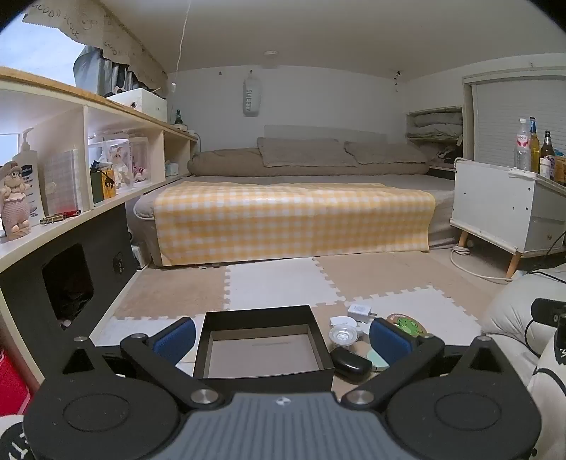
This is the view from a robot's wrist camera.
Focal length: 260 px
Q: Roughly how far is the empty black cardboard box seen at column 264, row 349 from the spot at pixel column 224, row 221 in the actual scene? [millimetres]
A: 445 millimetres
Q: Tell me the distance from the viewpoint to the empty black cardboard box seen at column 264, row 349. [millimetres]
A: 470 millimetres
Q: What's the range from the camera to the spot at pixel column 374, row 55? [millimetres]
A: 1477 millimetres
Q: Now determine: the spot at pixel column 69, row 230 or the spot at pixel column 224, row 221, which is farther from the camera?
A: The spot at pixel column 224, row 221
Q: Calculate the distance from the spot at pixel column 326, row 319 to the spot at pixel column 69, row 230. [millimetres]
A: 596 millimetres
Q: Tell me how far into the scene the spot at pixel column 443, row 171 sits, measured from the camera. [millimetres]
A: 1859 millimetres
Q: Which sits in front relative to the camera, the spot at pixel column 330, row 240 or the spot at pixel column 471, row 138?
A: The spot at pixel column 330, row 240
